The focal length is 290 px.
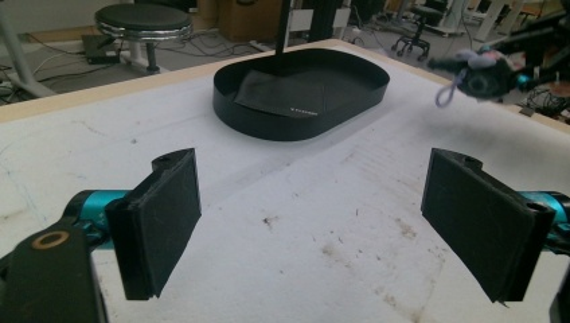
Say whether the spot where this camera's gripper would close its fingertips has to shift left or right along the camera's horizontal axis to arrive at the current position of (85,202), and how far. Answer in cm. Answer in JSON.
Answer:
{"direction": "left", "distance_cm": 6.2}

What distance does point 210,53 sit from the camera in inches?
89.56

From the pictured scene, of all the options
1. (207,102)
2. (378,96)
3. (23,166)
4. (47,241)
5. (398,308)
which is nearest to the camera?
(47,241)

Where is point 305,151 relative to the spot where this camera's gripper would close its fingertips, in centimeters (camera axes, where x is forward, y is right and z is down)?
(19.6, 1.2, -1.8)

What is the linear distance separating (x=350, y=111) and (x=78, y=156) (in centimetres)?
29.3

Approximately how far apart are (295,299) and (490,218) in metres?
0.138

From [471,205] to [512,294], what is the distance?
0.023 metres

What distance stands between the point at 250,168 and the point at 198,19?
8.957 ft

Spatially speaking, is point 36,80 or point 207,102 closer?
point 207,102

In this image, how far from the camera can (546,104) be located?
7.509ft

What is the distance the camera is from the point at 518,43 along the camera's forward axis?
37.0 cm

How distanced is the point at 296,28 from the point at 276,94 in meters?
2.094

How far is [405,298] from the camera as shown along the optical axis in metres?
0.194

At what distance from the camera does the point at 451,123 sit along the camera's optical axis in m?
0.422

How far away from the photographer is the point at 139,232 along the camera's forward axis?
6.6cm

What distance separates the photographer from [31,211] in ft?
0.665

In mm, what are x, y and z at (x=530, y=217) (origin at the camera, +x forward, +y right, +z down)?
(63, 53, 12)

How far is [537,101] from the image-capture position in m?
2.335

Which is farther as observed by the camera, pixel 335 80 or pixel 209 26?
pixel 209 26

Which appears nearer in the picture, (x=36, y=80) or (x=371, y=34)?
(x=36, y=80)

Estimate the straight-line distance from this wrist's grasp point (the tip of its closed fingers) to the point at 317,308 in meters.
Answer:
0.108

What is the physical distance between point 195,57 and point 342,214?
220.8 centimetres

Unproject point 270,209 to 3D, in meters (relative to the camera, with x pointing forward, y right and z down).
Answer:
(0.239, -0.012, 0.039)

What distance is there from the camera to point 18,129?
269 mm

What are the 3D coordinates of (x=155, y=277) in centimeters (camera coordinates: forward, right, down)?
(7.1, -3.2, 2.9)

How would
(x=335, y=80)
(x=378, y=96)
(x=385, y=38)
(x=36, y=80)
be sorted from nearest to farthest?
1. (x=378, y=96)
2. (x=335, y=80)
3. (x=36, y=80)
4. (x=385, y=38)

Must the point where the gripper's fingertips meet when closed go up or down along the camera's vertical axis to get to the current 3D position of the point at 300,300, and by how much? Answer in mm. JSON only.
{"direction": "down", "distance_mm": 80}
